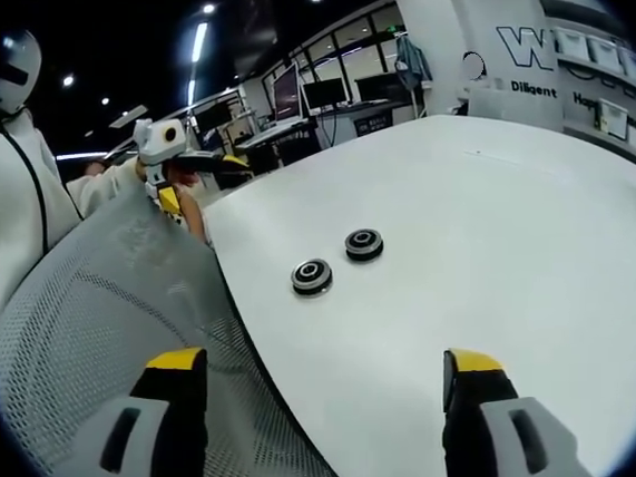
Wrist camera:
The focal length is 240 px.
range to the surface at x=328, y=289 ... 0.242 m
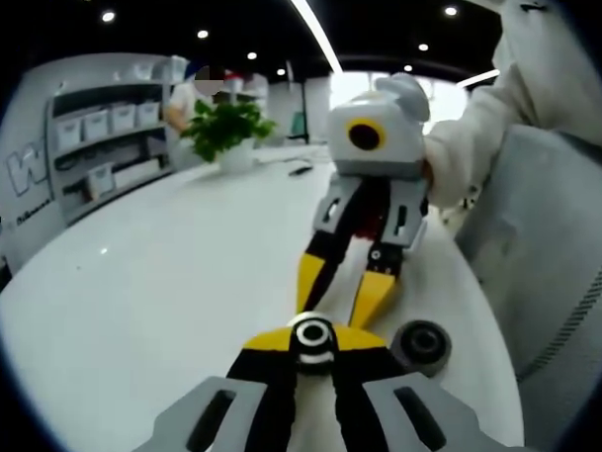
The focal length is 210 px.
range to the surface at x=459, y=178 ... 0.207 m
